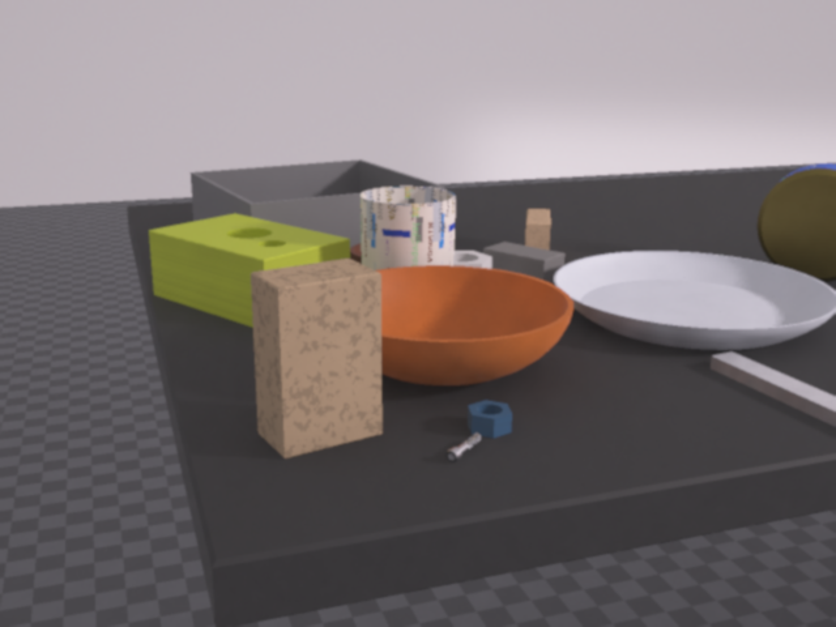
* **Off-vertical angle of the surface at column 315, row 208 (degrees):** 0
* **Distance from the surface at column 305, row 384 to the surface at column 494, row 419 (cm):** 9
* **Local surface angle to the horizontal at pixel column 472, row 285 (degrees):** 65
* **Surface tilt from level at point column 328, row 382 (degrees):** 90
